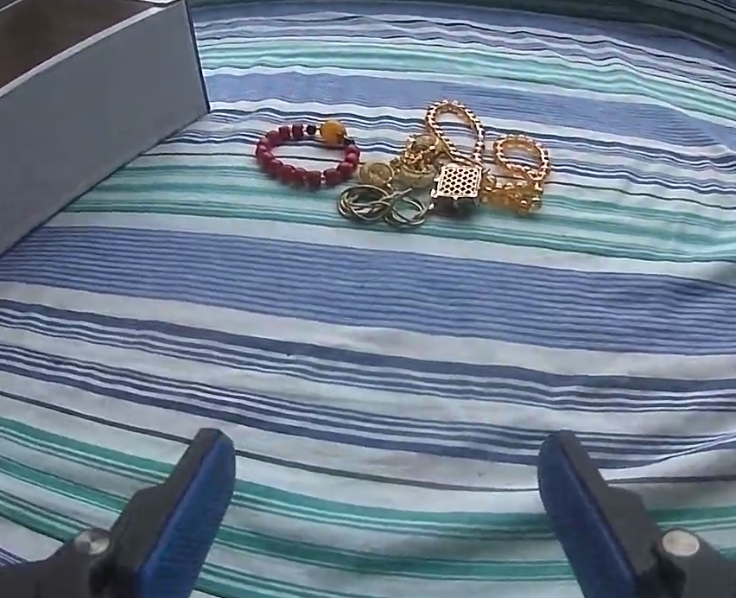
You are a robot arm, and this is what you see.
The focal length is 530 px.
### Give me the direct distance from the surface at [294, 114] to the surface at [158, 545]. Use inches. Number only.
14.3

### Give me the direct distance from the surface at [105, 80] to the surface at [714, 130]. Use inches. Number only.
19.1

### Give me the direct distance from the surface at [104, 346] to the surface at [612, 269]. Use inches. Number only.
11.0

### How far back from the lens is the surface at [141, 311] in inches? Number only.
10.6

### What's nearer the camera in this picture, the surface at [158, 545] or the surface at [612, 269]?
surface at [158, 545]

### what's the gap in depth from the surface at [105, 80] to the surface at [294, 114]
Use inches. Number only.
3.2

